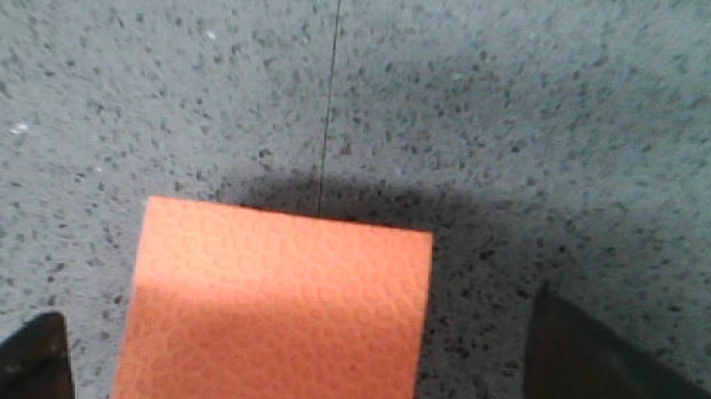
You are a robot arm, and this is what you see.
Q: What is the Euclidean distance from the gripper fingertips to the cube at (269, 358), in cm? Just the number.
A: 2.5
